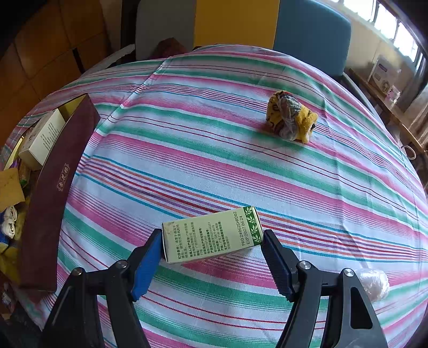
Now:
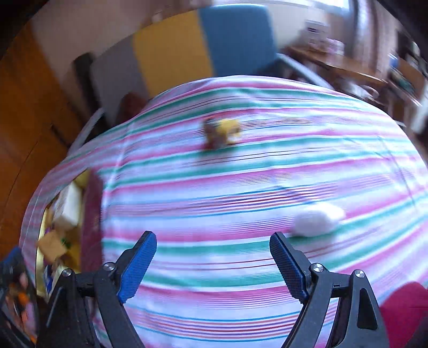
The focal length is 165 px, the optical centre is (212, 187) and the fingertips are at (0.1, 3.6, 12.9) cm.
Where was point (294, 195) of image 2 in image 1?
[351, 245]
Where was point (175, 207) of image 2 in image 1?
[194, 202]
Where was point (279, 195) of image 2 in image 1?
[338, 239]
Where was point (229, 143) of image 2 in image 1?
[299, 139]
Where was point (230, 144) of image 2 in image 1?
[298, 141]
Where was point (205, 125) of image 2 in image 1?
[277, 99]
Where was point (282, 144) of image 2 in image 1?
[348, 171]
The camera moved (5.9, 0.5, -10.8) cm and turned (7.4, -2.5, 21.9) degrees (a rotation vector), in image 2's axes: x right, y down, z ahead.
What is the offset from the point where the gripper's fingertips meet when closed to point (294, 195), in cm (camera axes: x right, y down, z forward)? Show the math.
In image 1: (351, 245)
Lens distortion: too large to triangulate
Estimated depth ≈ 22.8 cm
Right of the camera ≈ 12.3 cm
Down from the camera ≈ 1.2 cm
Offset = (right, down, depth) - fingertips = (12.3, 1.2, 22.8) - (0.1, 3.6, 12.9) = (12.2, -2.4, 9.9) cm
If I closed now, would that point be between the fingertips? no
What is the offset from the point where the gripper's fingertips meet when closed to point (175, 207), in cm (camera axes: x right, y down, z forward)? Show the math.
In image 1: (194, 202)
Lens distortion: small
Without the rotation = (194, 202) rotated by (-7.4, 2.5, -21.9) degrees = (212, 228)
Disparity in x = 212 - 175 = 37 px
Pixels from centre = 212 - 212 = 0 px
Depth = (focal length · move right - pixels from centre · move ahead) / disparity = (165 · 5.9 - 0 · (-10.8)) / 37 = (973.5 - 0) / 37 = 973.5 / 37 = 26.3 cm
Right of the camera ≈ -6.0 cm
Down from the camera ≈ 3.4 cm
Offset = (right, down, depth) - fingertips = (-6.0, 3.4, 26.3) - (0.1, 3.6, 12.9) = (-6.1, -0.2, 13.4) cm
If I closed now, would that point be between the fingertips? no
